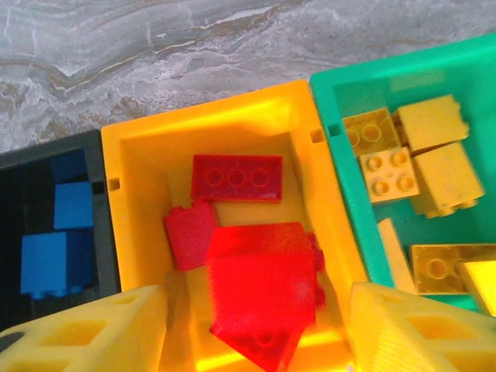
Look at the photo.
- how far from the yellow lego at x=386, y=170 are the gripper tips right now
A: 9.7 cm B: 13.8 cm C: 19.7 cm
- B
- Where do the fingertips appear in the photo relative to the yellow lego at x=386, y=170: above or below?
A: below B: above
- A
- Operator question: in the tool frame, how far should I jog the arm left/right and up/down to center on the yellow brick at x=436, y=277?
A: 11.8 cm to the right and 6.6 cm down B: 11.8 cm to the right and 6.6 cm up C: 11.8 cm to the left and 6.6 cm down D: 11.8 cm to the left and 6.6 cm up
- A
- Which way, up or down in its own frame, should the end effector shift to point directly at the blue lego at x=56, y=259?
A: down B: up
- A
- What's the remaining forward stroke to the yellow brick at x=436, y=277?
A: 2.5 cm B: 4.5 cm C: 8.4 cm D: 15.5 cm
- C
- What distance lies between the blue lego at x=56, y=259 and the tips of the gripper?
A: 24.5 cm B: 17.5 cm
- B
